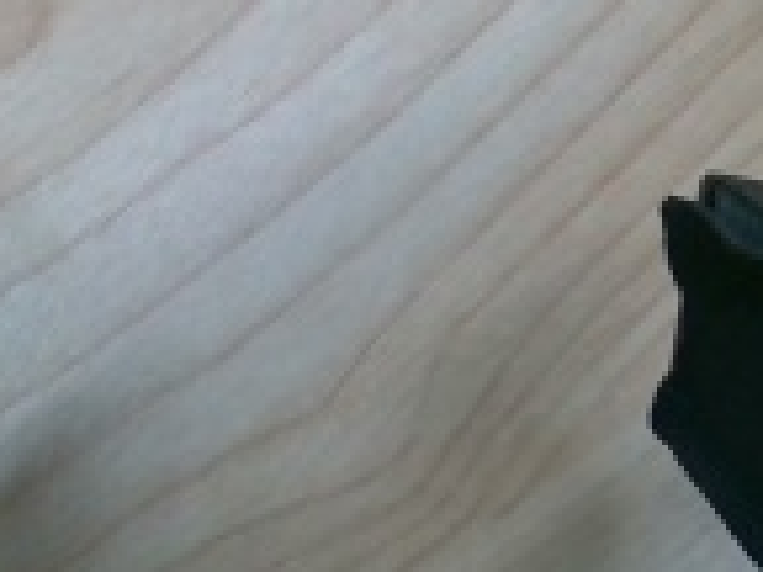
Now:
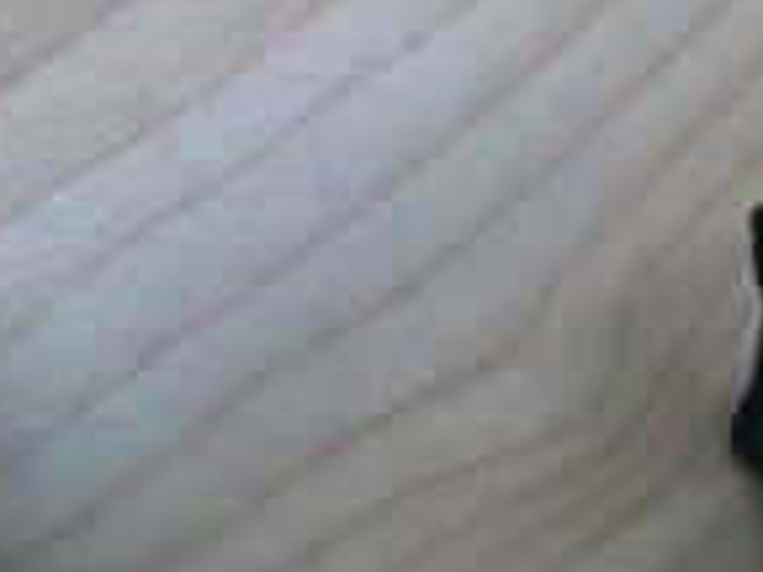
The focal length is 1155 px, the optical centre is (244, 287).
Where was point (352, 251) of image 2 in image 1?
[186, 312]
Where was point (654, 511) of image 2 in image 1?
[445, 552]
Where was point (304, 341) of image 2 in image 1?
[138, 396]
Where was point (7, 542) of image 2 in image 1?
out of view
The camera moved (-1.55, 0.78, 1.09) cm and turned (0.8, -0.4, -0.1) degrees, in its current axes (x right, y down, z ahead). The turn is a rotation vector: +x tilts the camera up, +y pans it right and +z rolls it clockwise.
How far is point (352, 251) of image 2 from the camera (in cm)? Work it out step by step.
Same point in image 1: (186, 312)
Lens distortion: small
Without the rotation = (186, 312) rotated by (-0.8, 0.4, 0.1) degrees = (194, 328)
Shift in x = 194 - 352 = -158 px
Pixels from centre = 194 - 244 = -50 px
Depth = (focal length * move right - pixels from centre * move ahead) / shift = (1155 * (-1.55) - (-50) * 1.09) / (-158) = (-1790.25 - (-54.5)) / (-158) = -1735.75 / (-158) = 11.0 cm
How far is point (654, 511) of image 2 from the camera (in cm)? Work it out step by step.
Same point in image 1: (445, 552)
Lens distortion: small
Without the rotation = (445, 552) rotated by (-0.8, 0.4, 0.1) degrees = (454, 570)
Shift in x = 454 - 654 = -200 px
Pixels from centre = 454 - 244 = 210 px
Depth = (focal length * move right - pixels from centre * move ahead) / shift = (1155 * (-1.55) - 210 * 1.09) / (-200) = (-1790.25 - 228.9) / (-200) = -2019.15 / (-200) = 10.1 cm
